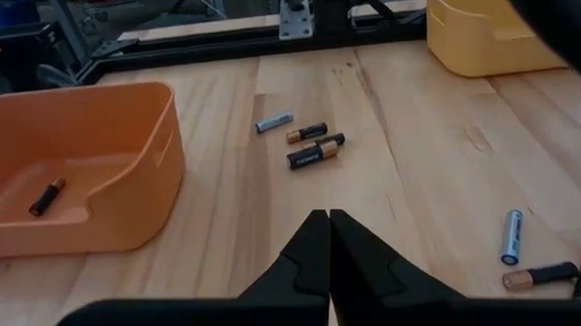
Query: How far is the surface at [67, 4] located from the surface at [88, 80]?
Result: Straight line: 3.213 metres.
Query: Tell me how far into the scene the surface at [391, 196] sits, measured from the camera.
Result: 0.284 metres from the camera.
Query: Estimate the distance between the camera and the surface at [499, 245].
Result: Around 0.239 metres.
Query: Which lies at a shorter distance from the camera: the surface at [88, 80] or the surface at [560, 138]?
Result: That's the surface at [560, 138].
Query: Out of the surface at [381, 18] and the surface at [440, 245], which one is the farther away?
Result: The surface at [381, 18] is the farther one.
